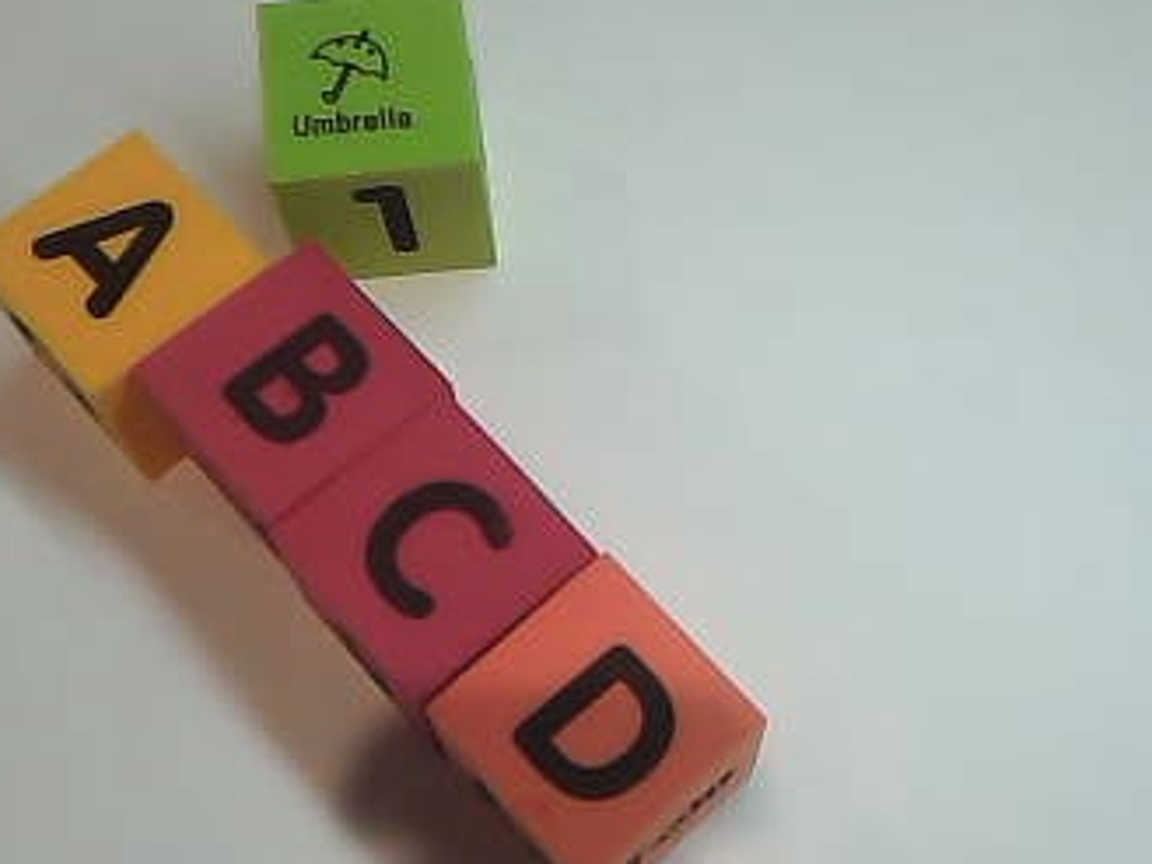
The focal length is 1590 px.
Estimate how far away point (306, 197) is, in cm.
38.1
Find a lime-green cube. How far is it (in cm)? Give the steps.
Pixel: (376, 117)
Opposite edges: (265, 145), (481, 124)
Apparent span = √((481 - 265)² + (145 - 124)²) = 217 px
Actual span ≈ 5.1 cm
Depth = focal length · actual span / apparent span = 1590 · 5.1 / 217 = 37.4 cm
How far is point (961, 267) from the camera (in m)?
0.424
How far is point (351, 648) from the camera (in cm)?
36.3
